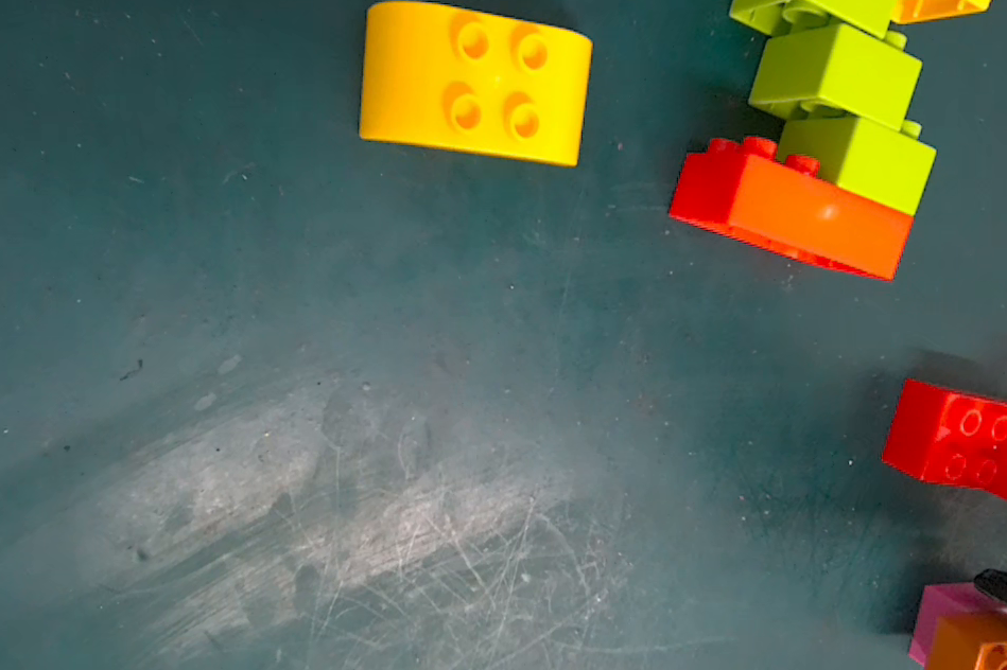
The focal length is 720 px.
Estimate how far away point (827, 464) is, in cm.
27.0
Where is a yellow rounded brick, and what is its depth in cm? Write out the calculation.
Location: (472, 80)
Edge pixels: (364, 66), (586, 96)
Size in pixels = √((586 − 364)² + (96 − 66)²) = 224 px
Real size ≈ 5.9 cm
Distance from the camera = focal length × real size ÷ size in pixels = 720 × 5.9 ÷ 224 = 19.0 cm
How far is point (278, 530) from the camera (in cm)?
21.4
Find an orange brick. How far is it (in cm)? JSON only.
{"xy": [988, 663], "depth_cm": 26.1}
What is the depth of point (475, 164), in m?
0.207
